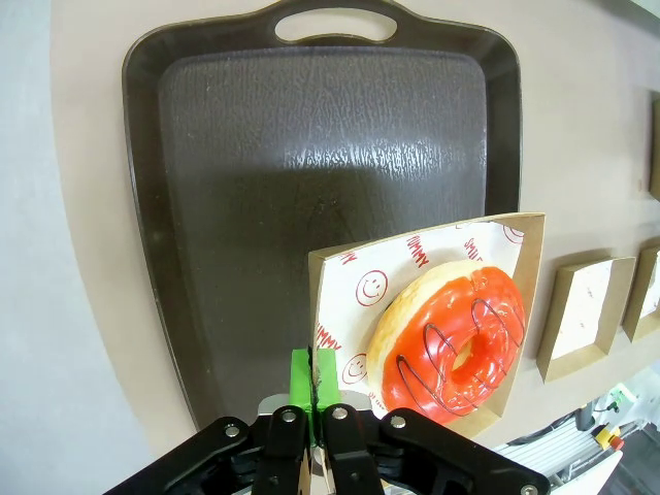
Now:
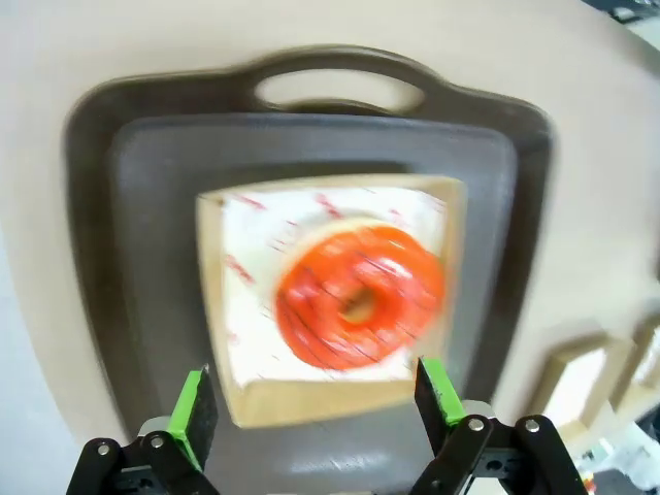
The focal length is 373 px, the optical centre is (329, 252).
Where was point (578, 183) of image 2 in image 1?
[549, 100]
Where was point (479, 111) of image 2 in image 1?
[446, 37]
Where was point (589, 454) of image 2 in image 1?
[614, 406]
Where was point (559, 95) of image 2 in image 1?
[518, 27]
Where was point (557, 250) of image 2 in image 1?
[540, 160]
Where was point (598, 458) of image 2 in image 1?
[623, 409]
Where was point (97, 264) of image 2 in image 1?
[144, 175]
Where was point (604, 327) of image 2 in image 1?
[606, 246]
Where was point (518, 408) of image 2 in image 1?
[530, 324]
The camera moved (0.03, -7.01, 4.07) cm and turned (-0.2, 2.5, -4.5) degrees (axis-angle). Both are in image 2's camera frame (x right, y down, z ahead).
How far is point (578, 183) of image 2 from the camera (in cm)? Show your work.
In image 1: (549, 100)
Lens distortion: too large to triangulate
Depth by eye ~ 25.4 cm
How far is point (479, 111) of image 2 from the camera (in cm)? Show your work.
In image 1: (446, 37)
Lens distortion: too large to triangulate
Depth by eye ~ 20.0 cm
